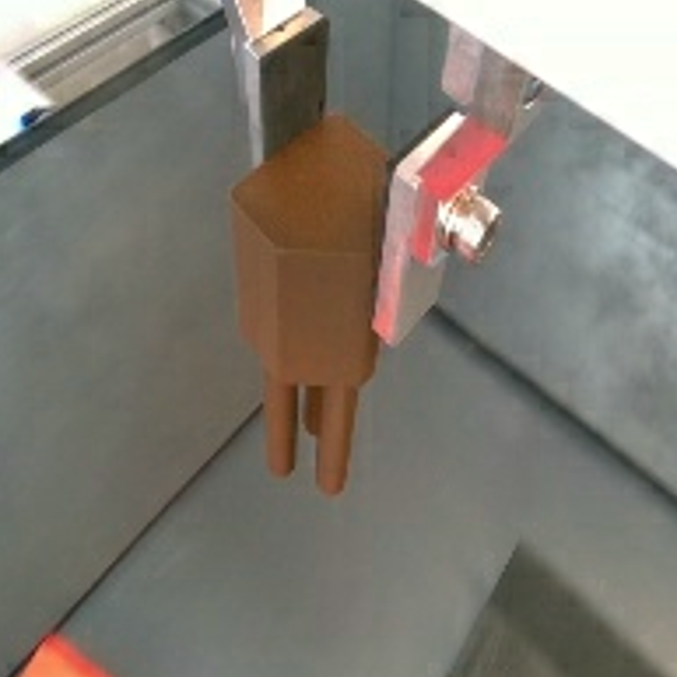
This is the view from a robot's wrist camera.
From where this photo was taken, how far away is the surface at (x=229, y=135) in cm? 44.0
From where this photo was taken, how far away is the surface at (x=135, y=482) in cm? 39.2
From where this photo was taken, how far away is the surface at (x=78, y=668) in cm? 30.7
From where this photo was taken, how far away is the surface at (x=71, y=106) in cm? 38.3
